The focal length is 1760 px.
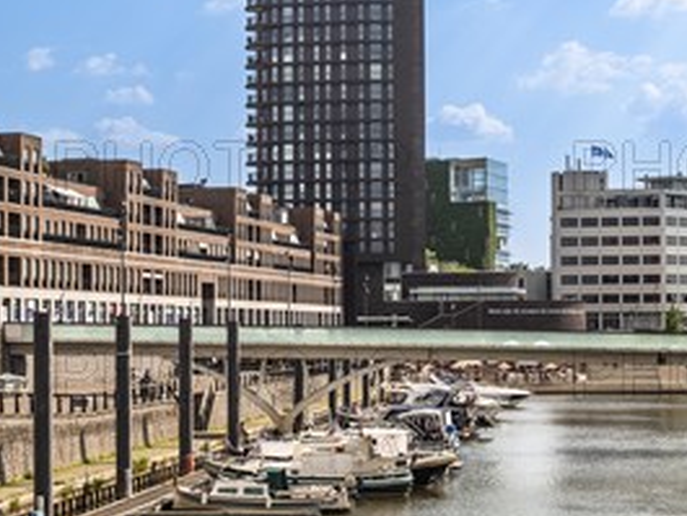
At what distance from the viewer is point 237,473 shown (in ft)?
242

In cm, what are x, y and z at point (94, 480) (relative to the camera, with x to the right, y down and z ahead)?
(-995, 891, 7036)

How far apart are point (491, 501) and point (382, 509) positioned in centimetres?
538

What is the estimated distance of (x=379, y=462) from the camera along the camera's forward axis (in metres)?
78.8

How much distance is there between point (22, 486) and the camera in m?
68.8

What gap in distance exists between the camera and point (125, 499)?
6620 cm

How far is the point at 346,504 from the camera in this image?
70.4 m

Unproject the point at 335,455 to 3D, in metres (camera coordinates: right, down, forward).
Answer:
(-0.35, 8.76, 78.42)

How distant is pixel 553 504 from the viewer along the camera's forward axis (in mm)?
72363

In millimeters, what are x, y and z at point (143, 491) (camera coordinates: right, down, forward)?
(-7891, 9219, 69588)

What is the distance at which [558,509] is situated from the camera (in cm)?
7036

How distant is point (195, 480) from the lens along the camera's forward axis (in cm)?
7325

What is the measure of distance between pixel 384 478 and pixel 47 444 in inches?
948

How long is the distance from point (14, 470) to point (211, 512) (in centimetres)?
1024

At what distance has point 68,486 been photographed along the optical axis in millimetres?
68652
